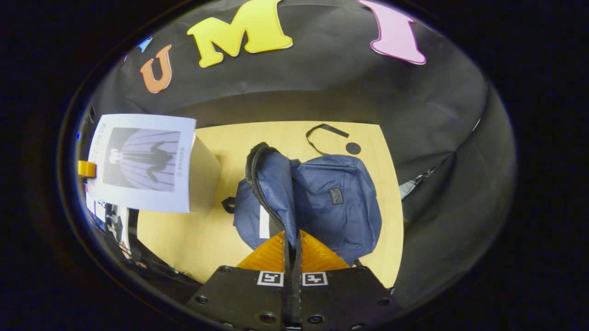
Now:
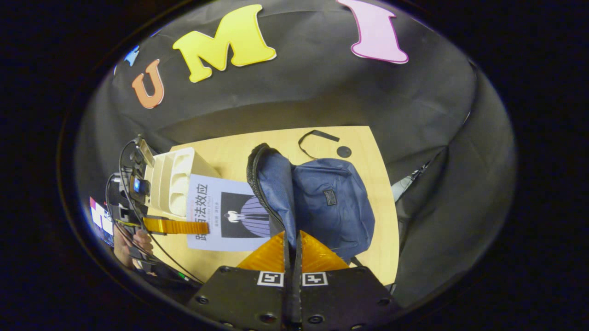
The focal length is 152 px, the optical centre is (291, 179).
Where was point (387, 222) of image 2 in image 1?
[392, 224]
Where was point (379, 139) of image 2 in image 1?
[389, 139]
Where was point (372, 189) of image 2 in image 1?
[381, 190]
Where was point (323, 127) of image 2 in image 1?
[332, 121]
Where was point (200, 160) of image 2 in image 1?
[202, 146]
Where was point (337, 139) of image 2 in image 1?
[347, 135]
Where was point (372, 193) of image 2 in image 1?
[380, 193]
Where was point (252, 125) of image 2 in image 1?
[259, 114]
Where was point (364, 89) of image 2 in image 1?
[378, 86]
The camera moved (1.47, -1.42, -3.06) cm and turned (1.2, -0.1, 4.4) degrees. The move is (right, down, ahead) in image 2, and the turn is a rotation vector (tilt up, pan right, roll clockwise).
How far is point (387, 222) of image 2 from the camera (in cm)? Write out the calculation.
Match in image 1: (392, 224)
Lens distortion: too large to triangulate
Depth by eye: about 38.0 cm
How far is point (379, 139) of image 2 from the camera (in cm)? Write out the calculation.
Match in image 1: (389, 139)
Lens distortion: too large to triangulate
Depth by eye: about 59.3 cm
